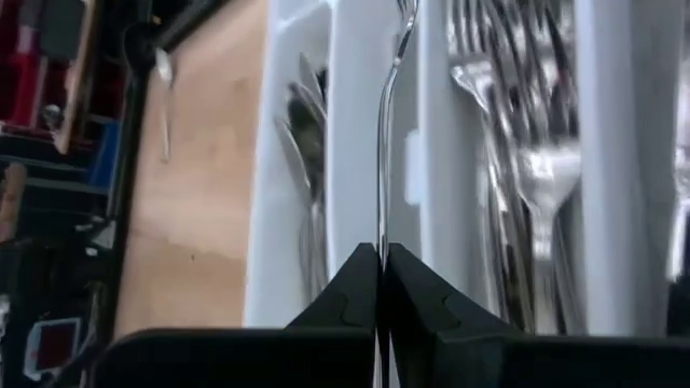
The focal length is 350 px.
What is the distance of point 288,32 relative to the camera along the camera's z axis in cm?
23.7

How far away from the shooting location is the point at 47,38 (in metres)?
2.27

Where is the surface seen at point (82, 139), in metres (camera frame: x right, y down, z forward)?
(-2.029, -0.431, 2.646)

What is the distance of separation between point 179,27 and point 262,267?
1.487 feet

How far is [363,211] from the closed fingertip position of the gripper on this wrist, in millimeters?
92

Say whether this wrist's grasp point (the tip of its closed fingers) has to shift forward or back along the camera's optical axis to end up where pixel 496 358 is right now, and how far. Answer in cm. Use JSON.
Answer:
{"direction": "back", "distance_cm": 6.9}

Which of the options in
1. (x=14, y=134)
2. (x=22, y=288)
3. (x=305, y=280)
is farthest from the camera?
(x=14, y=134)

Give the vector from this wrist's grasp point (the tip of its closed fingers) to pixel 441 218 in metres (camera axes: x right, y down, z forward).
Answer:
(0.031, -0.009, 0.044)

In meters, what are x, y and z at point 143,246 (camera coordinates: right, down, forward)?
(-0.326, 0.081, 0.555)

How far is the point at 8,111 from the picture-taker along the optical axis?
8.131 ft

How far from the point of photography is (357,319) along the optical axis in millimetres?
61

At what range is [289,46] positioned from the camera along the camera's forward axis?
0.787ft

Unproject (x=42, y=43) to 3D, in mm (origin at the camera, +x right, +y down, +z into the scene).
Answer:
(-1994, -995, 2263)

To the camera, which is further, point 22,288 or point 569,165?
point 22,288

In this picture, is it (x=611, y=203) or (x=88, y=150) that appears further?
(x=88, y=150)

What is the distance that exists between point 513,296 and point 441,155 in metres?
0.07

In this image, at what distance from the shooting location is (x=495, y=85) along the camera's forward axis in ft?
0.48

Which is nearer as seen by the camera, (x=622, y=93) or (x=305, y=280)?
(x=622, y=93)

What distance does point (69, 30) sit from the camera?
7.624ft

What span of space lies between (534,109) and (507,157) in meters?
0.02

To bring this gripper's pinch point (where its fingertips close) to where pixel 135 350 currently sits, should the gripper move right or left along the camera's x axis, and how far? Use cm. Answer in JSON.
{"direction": "left", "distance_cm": 3.2}

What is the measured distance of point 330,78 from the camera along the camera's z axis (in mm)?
197

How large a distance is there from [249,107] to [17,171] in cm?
236.8

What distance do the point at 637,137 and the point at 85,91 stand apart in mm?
3319

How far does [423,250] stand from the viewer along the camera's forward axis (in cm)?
15.2

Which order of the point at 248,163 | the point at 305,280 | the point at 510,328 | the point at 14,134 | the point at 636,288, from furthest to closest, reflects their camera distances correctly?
the point at 14,134, the point at 248,163, the point at 305,280, the point at 636,288, the point at 510,328

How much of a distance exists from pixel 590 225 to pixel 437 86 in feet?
0.27
